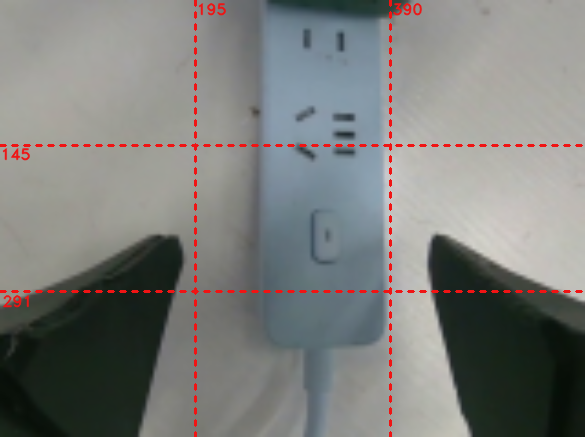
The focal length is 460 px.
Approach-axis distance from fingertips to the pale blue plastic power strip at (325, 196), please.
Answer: 18 millimetres
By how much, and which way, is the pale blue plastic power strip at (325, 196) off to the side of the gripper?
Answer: Right by 5 millimetres
